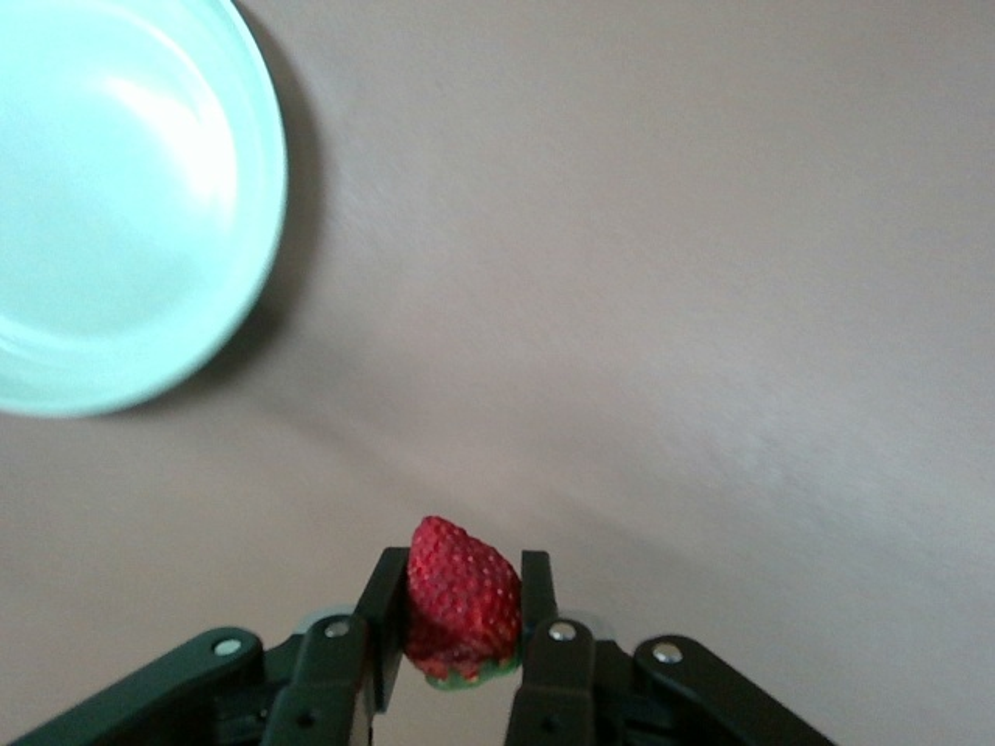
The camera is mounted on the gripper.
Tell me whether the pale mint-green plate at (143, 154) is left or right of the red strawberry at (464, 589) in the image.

Left.

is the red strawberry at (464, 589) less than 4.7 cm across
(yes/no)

Yes.

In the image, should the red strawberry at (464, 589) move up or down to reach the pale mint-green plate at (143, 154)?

Up.

